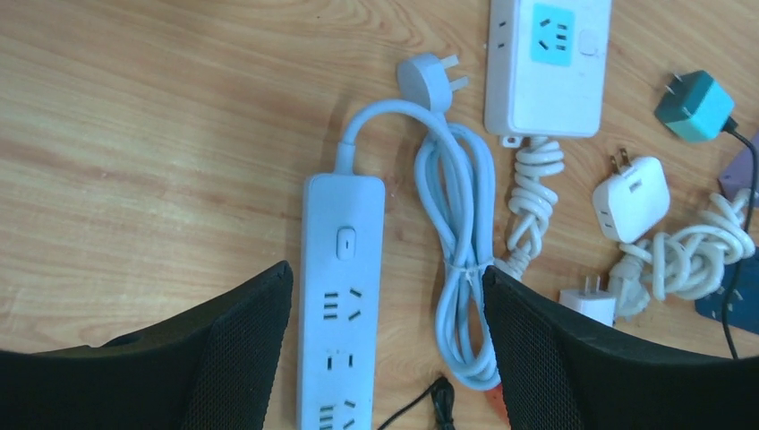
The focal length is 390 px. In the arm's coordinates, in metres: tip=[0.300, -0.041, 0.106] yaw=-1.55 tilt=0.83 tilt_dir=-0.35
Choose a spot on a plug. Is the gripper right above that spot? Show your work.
Plug: at (694, 109)
Going straight down, the gripper lands at: (339, 239)
Offset right in the picture: about 0.288 m
Offset up in the picture: about 0.092 m
Picture right, in the arm's axes = (cos(yaw), sin(yaw)) = (cos(-1.55), sin(-1.55)) = (0.021, -1.000)
Picture up, in the arm's axes = (-sin(yaw), cos(yaw)) = (1.000, 0.021)
Move = offset right * picture right + offset up * picture up = 0.288 * (0.021, -1.000) + 0.092 * (1.000, 0.021) = (0.098, -0.286) m
Goal = tip + move = (0.300, -0.041) + (0.098, -0.286) = (0.398, -0.327) m
Distance to move = sqrt(0.098^2 + (-0.286)^2) = 0.302 m
Lined up (within 0.02 m)? 0.302 >= 0.02, so no
